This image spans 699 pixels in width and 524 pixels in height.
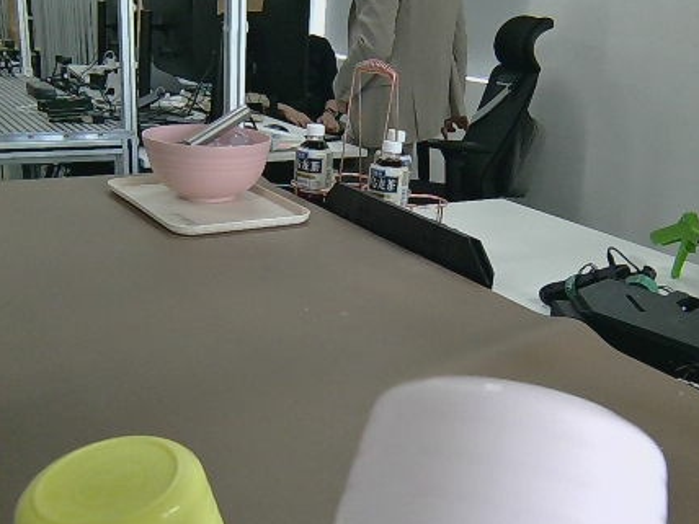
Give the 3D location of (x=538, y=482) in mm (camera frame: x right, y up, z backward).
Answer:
(30, -35, -116)

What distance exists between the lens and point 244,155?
1137 millimetres

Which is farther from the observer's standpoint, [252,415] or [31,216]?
[31,216]

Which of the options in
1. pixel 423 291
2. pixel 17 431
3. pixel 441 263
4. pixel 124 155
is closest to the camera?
pixel 17 431

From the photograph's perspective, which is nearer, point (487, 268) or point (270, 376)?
point (270, 376)

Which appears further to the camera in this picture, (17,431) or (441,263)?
(441,263)

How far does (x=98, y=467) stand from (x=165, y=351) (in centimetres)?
45.4

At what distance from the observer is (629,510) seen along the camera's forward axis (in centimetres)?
11.4

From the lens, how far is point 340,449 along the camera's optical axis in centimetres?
55.0

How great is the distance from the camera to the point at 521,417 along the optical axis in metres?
0.12

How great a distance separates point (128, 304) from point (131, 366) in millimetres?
144

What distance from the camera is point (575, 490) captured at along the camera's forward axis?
11.5 cm

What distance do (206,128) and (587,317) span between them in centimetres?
70.1

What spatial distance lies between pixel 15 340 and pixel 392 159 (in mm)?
672

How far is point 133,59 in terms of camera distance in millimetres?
1924

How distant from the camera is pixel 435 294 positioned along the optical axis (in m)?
0.88

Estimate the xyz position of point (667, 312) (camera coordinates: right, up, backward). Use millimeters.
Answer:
(347, -55, -811)

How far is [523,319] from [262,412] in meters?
0.35

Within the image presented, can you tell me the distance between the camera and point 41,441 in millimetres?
538

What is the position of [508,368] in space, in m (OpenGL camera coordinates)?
(0.149, -0.099, -0.695)

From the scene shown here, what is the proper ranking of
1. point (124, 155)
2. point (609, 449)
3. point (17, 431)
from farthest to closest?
point (124, 155) > point (17, 431) > point (609, 449)

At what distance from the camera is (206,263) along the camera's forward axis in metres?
0.92

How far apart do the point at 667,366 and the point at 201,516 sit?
0.64m
